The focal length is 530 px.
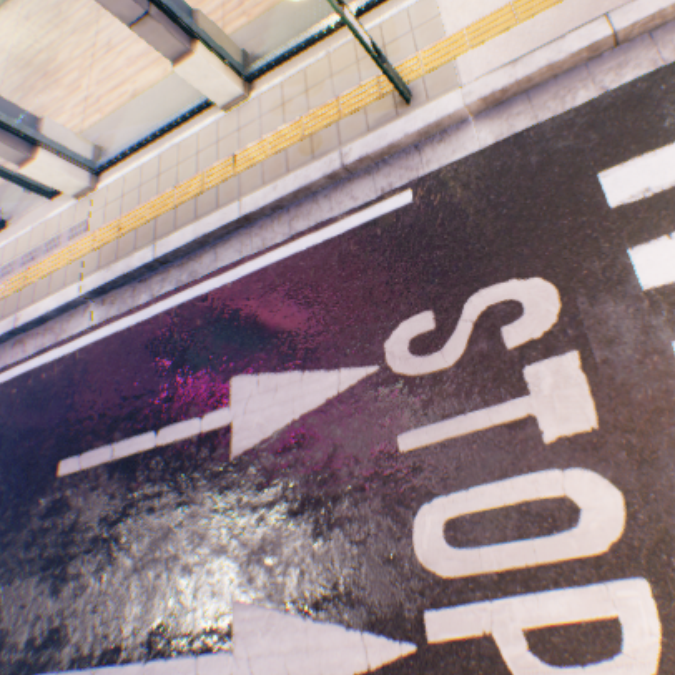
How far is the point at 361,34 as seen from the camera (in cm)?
434

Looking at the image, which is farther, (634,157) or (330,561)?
(330,561)

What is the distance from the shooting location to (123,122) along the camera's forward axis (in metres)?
8.18

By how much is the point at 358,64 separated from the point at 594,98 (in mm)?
2654

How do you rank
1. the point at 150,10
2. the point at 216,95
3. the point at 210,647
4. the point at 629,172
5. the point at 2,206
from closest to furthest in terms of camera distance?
the point at 629,172
the point at 210,647
the point at 150,10
the point at 216,95
the point at 2,206

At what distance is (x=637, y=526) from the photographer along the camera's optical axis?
131 inches

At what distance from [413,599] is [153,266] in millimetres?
4871

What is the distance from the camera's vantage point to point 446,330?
4.45 meters

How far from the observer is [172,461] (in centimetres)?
595

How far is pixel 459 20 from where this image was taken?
16.2ft

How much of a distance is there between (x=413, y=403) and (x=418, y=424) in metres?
0.18

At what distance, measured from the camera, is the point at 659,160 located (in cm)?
370

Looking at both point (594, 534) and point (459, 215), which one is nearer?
point (594, 534)

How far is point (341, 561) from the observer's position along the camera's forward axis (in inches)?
178

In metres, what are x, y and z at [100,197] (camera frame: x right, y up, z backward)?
(-3.29, 2.04, -7.91)

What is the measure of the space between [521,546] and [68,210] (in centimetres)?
769

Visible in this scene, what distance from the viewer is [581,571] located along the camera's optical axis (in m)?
3.46

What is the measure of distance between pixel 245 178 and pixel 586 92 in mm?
3781

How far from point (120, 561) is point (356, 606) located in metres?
2.83

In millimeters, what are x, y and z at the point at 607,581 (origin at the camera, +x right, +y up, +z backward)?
(1734, -1537, -3359)

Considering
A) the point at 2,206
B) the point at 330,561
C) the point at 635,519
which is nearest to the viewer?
the point at 635,519

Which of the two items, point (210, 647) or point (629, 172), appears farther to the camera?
point (210, 647)

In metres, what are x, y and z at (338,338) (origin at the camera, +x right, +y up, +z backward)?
(0.04, 0.01, -5.09)
